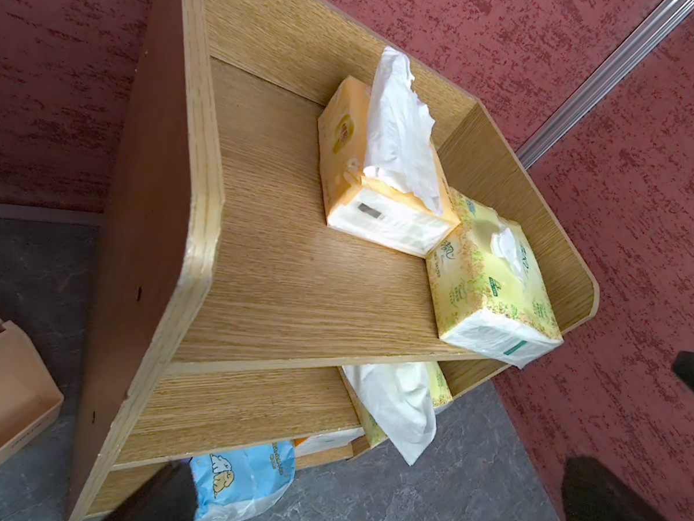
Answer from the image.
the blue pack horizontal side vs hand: Left.
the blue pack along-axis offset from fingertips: 20 centimetres.
